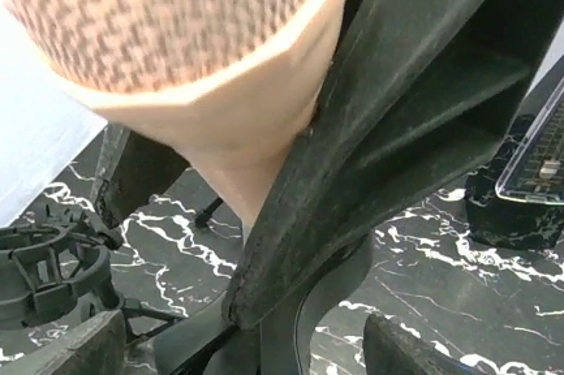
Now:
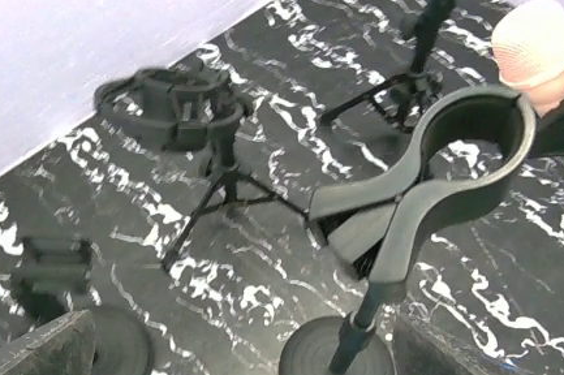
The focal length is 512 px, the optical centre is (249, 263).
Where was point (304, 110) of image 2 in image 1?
[175, 219]
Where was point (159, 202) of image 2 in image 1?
hidden
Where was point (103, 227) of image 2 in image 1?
out of view
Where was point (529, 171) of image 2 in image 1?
[409, 211]
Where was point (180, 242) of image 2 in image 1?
out of view
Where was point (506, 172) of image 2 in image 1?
moved
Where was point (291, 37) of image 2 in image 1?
hidden
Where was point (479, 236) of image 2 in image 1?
[392, 289]
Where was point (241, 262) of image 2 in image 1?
out of view
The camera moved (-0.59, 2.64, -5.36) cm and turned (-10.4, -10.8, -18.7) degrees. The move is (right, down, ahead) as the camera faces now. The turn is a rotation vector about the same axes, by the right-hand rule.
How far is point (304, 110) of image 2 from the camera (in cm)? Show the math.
Match in image 1: (175, 219)
Lens distortion: small
With the camera's turn undone = (175, 219) rotated by (10.4, 10.8, 18.7) degrees = (304, 118)
Disparity in y = 118 - 110 = 8 px, too small to triangulate
Depth: about 64.4 cm
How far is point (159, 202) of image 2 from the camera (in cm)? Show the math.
Match in image 1: hidden, so can't triangulate
Depth: about 58.8 cm
